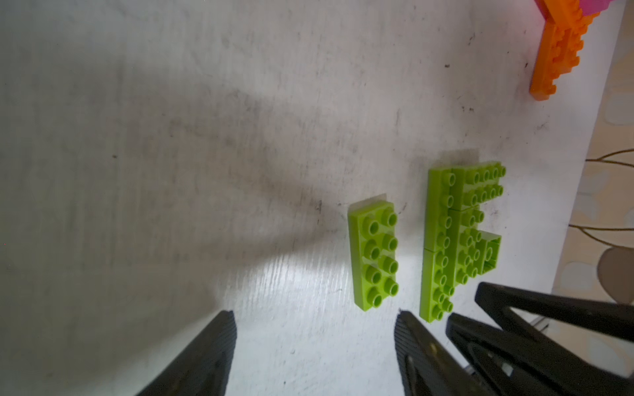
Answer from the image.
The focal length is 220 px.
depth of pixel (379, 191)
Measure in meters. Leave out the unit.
0.148

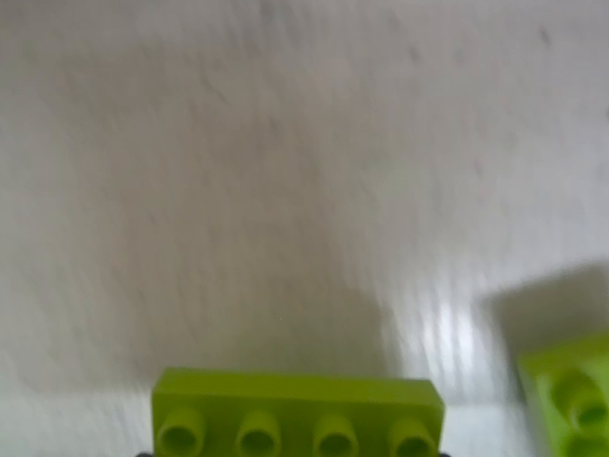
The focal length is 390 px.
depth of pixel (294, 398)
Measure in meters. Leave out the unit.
0.079

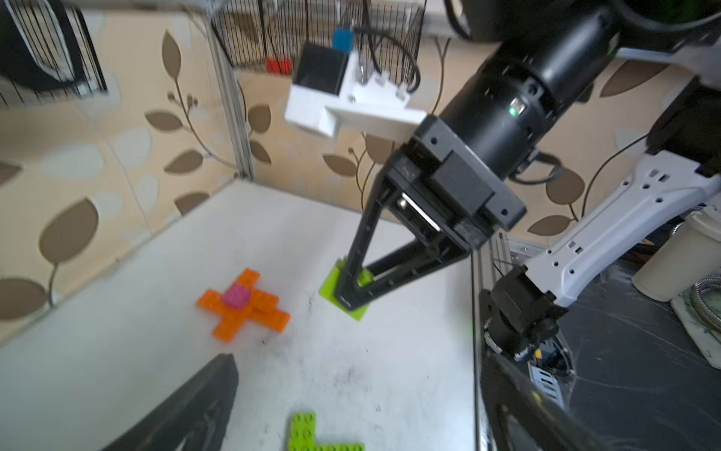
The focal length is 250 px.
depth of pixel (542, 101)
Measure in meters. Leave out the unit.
0.143

